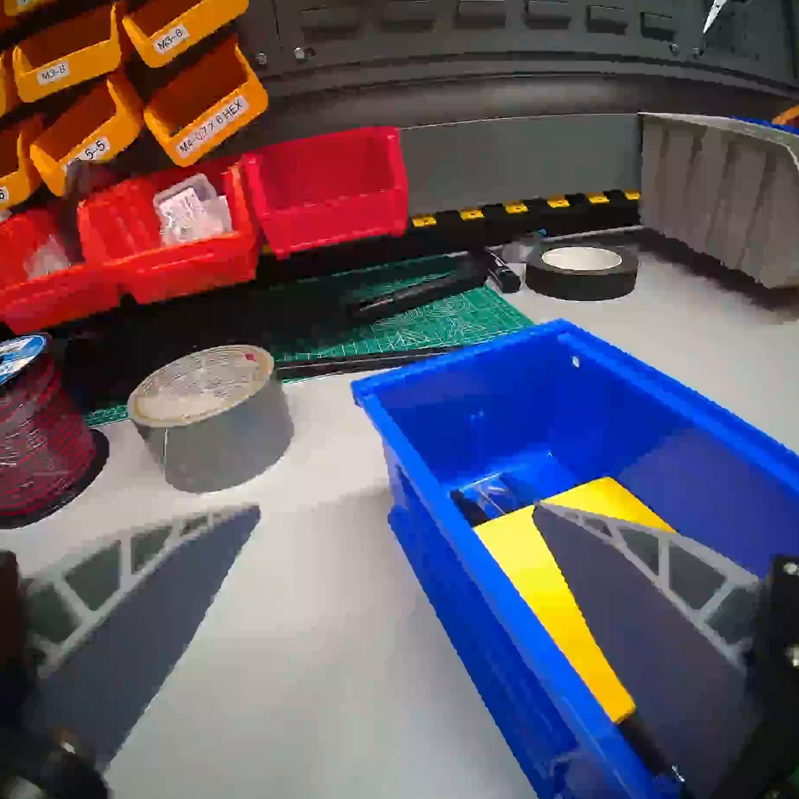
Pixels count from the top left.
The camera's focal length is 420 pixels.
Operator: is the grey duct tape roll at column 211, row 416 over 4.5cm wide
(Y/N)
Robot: Y
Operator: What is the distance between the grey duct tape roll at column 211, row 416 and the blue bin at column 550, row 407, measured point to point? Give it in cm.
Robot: 17.1
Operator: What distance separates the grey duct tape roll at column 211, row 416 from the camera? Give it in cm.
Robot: 21.2
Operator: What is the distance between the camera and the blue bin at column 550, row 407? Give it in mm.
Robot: 205
